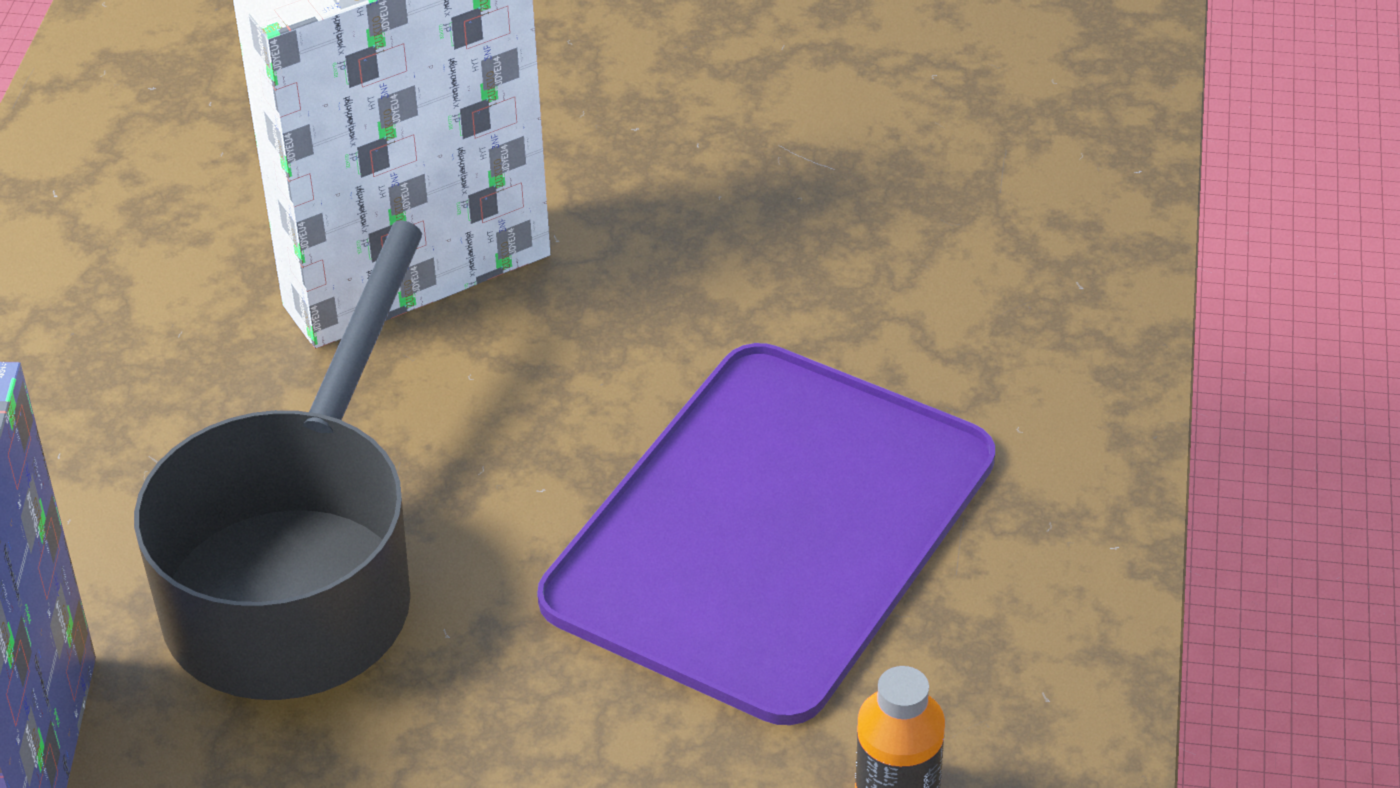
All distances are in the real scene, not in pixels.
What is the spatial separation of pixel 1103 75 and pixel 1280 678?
3.163 ft

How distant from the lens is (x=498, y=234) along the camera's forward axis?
2072mm

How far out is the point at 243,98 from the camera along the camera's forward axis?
7.389 feet

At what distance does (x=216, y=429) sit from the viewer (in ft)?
6.105

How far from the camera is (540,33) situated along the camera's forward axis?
7.565 ft

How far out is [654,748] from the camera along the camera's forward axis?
178.5 centimetres

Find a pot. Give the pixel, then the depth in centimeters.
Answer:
[284, 531], 191.6 centimeters

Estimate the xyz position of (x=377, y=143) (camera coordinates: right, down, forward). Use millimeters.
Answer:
(-222, -172, 1955)

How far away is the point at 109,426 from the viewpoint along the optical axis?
6.544 ft

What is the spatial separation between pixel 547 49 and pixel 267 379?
420 mm

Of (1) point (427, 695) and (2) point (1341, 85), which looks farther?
(2) point (1341, 85)

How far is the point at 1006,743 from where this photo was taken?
1.784 meters

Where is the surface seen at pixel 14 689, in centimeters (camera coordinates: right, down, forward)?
(-39.7, 17.1, 164.7)

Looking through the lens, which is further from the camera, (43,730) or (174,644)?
(174,644)

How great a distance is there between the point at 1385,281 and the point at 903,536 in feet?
5.526

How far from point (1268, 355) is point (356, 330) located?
1691mm

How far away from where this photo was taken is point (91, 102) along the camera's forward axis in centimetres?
225.1
